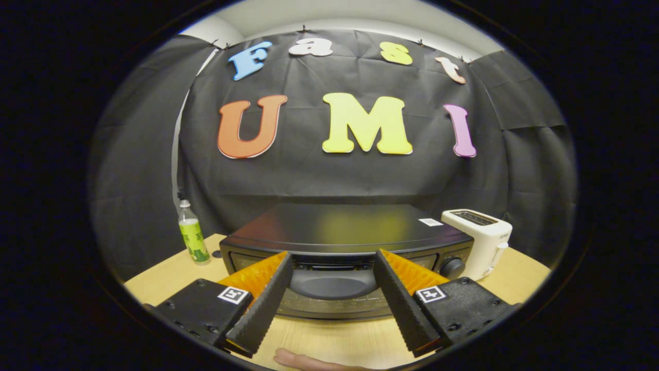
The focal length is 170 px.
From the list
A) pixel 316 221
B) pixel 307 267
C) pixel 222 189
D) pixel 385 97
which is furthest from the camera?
pixel 385 97

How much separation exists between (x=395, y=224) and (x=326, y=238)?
0.109 meters

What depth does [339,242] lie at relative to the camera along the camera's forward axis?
0.605 ft

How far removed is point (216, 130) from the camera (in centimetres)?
55.0

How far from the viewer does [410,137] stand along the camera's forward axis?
58.7cm

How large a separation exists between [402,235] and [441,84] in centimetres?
97.0

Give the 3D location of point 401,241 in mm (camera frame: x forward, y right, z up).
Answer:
(178, 79, -66)

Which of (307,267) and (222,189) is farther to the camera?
(222,189)

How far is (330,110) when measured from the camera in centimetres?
58.8

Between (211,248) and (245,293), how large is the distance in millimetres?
530

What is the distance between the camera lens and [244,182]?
1.822 ft

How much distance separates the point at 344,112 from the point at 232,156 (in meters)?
0.476

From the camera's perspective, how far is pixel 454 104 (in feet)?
1.884

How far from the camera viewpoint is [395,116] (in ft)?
1.952

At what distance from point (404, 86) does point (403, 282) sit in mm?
883

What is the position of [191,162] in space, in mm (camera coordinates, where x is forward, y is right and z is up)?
(539, -635, 153)

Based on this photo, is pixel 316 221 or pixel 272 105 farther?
pixel 272 105

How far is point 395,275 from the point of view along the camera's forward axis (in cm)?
9.6

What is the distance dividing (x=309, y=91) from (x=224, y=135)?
413 mm

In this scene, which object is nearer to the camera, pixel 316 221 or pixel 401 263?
pixel 401 263

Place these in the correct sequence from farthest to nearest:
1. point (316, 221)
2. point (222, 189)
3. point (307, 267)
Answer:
point (222, 189)
point (316, 221)
point (307, 267)

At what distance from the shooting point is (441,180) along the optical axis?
0.580 meters

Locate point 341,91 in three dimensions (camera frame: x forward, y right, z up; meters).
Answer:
(0.597, 0.032, 0.494)
